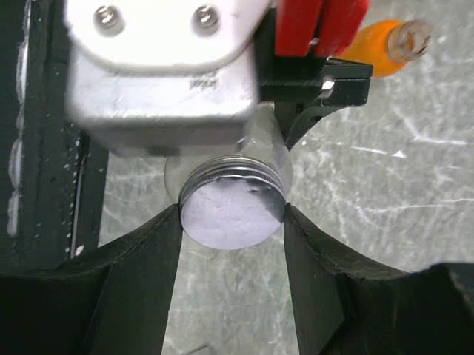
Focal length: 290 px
Which way the orange bottle moves to reach the silvery round cap at 232,203, left or right in the image: left.
toward the silvery round cap at 232,203, the camera-relative depth direction for the orange bottle: closer
The way the orange bottle must go, vertically in the frame, to land at the silvery round cap at 232,203 is down.
